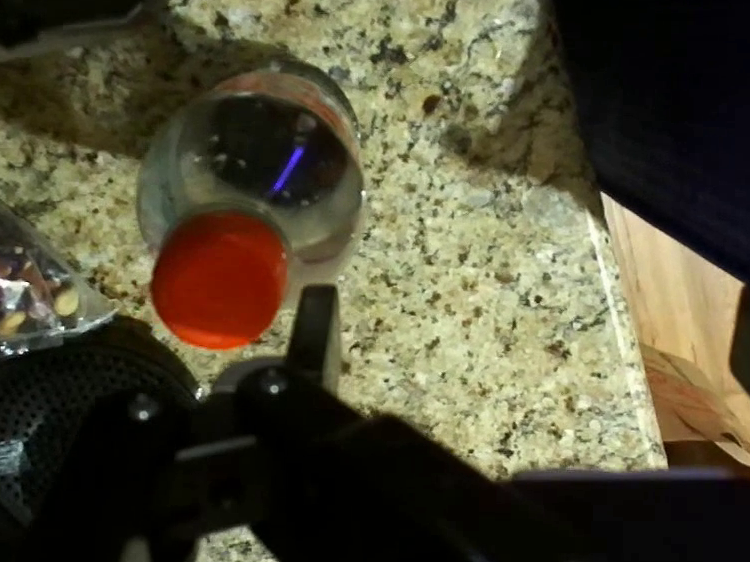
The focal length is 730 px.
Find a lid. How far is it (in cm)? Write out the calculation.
Location: (219, 279)
Edge pixels: (204, 347), (233, 212)
Apparent size = sqrt((233 - 204)^2 + (347 - 212)^2) = 138 px
Physical size ≈ 3.1 cm
Distance = focal length * physical size / apparent size = 730 * 3.1 / 138 = 16.4 cm
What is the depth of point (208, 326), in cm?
16.2
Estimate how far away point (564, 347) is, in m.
0.437
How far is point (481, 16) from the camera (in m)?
0.372
